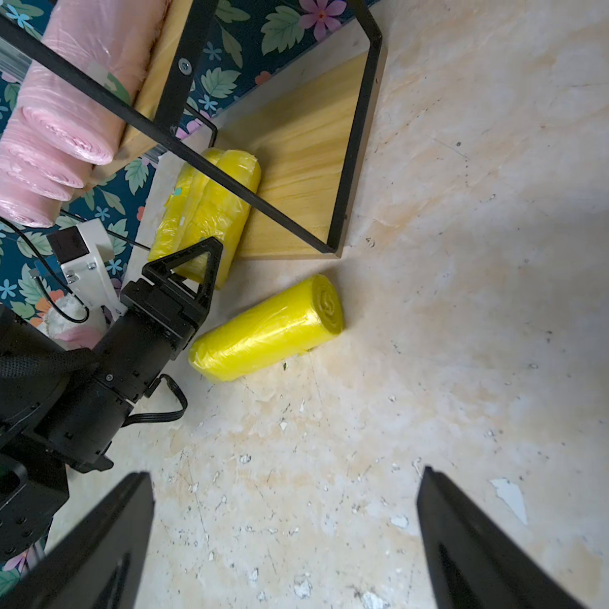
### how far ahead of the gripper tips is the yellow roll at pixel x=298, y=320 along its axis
Approximately 0.153 metres.

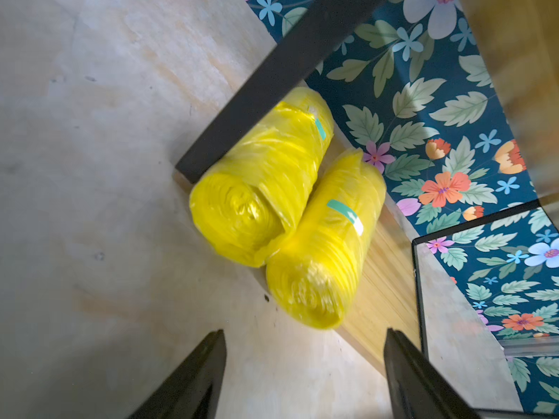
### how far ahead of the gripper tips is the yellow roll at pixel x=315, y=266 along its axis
Approximately 0.031 metres.

